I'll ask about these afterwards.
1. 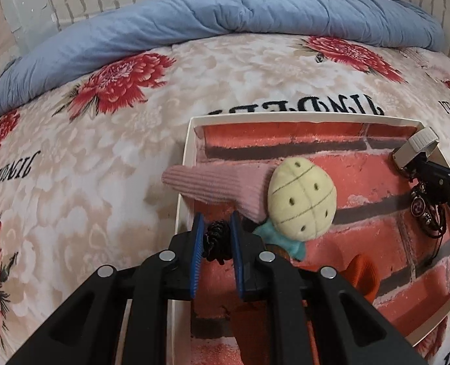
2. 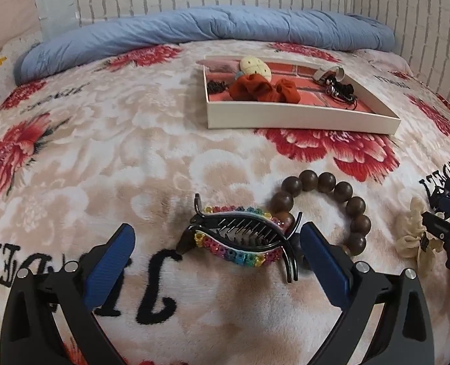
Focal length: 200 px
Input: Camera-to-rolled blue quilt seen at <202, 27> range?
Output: 583mm
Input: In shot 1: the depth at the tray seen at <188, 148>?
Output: 170mm
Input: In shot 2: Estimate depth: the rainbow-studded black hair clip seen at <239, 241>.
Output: 130mm
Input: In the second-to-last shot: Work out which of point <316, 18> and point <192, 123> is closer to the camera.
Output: Point <192, 123>
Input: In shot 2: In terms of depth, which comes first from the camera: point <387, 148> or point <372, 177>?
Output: Point <372, 177>
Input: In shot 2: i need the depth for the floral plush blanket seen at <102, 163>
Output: 189mm
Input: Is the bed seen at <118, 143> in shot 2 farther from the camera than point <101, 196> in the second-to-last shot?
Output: Yes
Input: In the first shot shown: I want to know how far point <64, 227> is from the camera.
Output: 162mm
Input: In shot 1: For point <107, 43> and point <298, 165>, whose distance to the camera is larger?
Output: Point <107, 43>
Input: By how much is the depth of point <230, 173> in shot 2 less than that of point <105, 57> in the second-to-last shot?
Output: 197mm
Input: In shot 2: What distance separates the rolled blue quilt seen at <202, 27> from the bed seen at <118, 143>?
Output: 652mm
